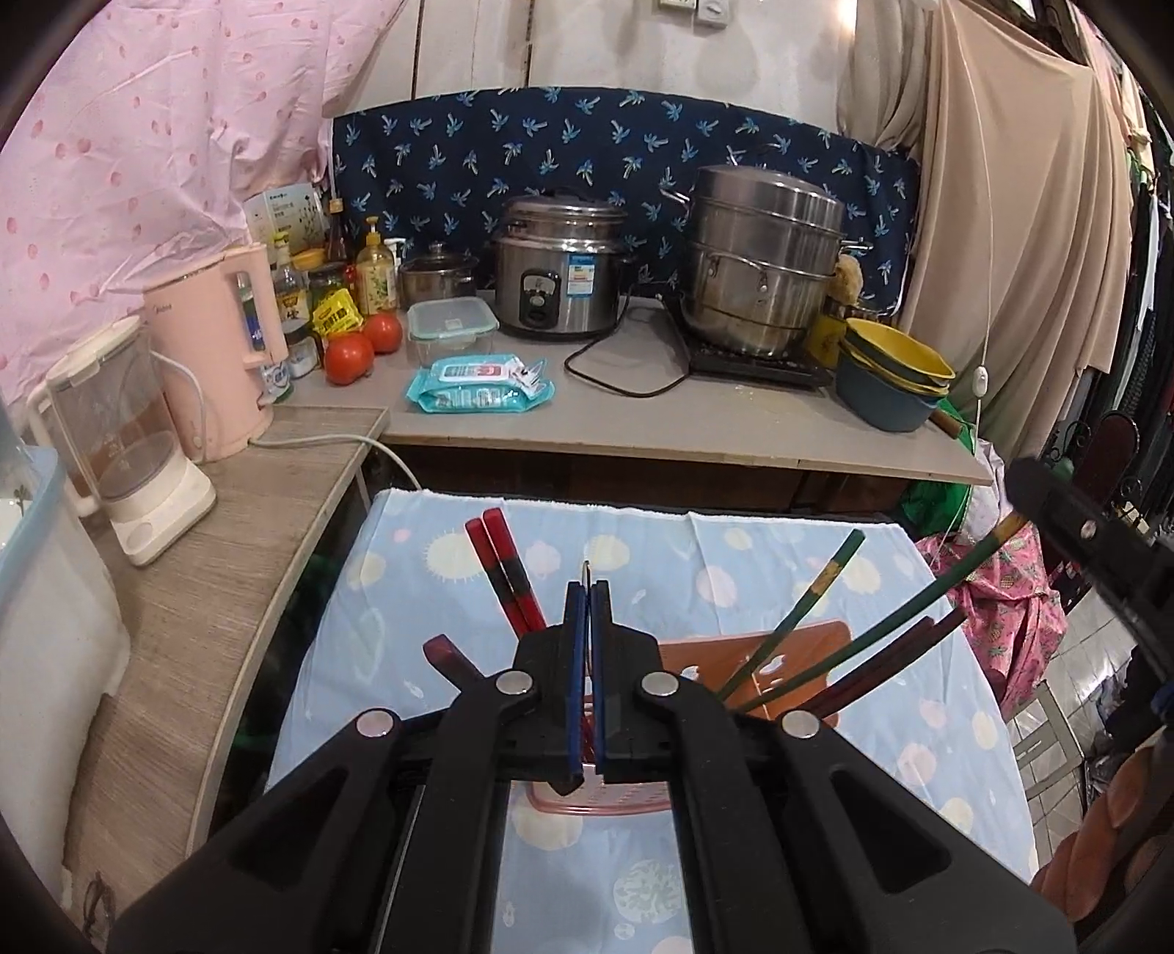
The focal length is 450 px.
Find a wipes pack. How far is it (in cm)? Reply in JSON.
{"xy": [478, 382], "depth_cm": 58.3}
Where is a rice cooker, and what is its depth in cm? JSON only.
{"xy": [562, 268], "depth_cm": 70.5}
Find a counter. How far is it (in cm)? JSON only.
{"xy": [661, 417], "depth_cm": 62.8}
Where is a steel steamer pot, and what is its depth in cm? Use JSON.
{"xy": [764, 261], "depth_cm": 61.8}
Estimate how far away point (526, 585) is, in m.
0.178
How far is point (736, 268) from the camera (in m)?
0.638
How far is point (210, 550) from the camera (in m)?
0.326
